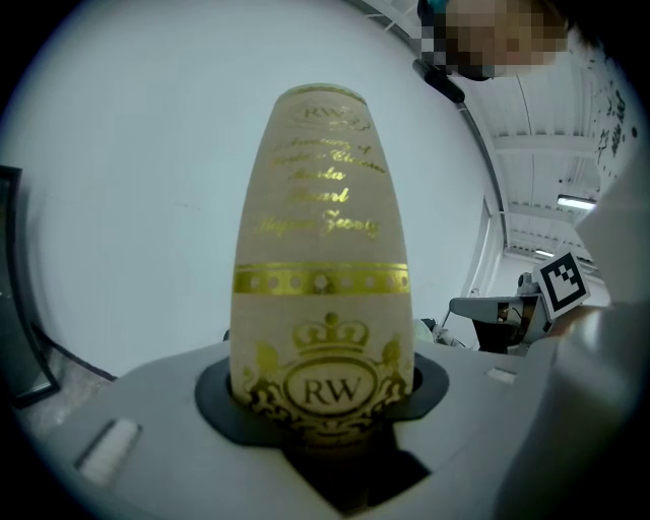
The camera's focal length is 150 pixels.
Depth order question: does the point at (370,164) come after the point at (228,291) going away from the camera? -> no
What depth does the camera see the point at (196,244) at in centimetres? -> Close to 37.7 cm.
What's the camera depth reading for the point at (455,179) in centimetres? -> I'd estimate 91.8 cm.
